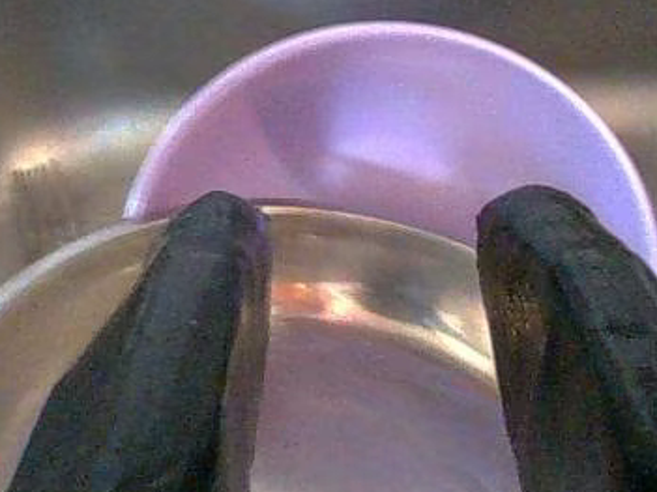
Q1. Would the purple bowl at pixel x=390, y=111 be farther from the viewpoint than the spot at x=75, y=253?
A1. Yes

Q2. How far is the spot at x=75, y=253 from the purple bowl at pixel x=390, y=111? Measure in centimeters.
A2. Around 10.0 centimetres

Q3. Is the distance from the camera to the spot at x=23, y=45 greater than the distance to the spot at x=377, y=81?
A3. Yes

